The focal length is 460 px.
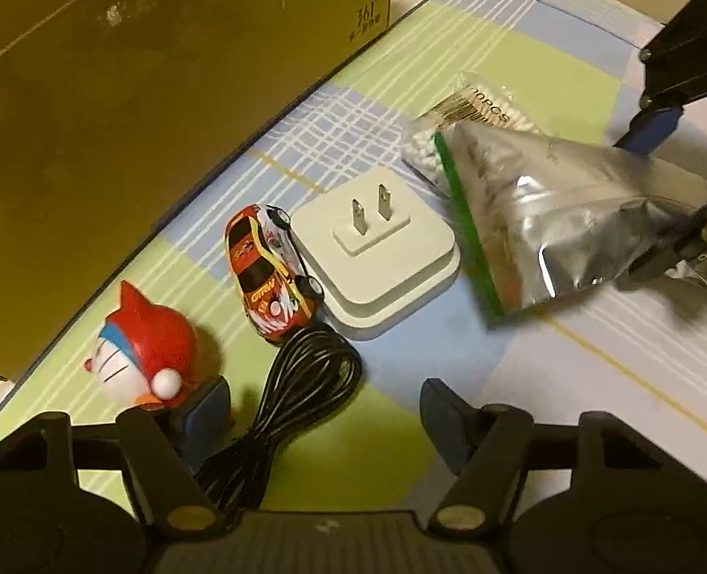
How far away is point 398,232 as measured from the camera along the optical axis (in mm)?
190

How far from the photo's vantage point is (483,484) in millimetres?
70

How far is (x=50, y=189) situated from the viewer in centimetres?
14.9

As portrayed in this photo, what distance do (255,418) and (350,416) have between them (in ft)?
0.128

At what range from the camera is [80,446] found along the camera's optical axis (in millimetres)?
82

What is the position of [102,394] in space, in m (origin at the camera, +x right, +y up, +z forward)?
(-0.114, -0.050, 0.185)

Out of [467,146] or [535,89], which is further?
[535,89]

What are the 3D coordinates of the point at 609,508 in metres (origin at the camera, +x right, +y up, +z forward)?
(0.040, -0.035, 0.058)

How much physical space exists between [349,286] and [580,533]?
0.137m

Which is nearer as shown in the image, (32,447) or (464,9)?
(32,447)

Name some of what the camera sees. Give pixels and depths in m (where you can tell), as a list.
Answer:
- black cable (306, 378)
- red figurine (152, 356): 0.151 m

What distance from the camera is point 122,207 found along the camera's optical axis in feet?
0.629

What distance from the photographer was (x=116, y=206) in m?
0.187

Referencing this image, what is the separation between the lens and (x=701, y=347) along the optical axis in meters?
0.191

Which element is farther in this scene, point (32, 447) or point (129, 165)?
point (129, 165)

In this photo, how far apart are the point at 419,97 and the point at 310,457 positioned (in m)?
0.217

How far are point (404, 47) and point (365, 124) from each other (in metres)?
0.087

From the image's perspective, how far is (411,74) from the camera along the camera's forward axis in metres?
0.281
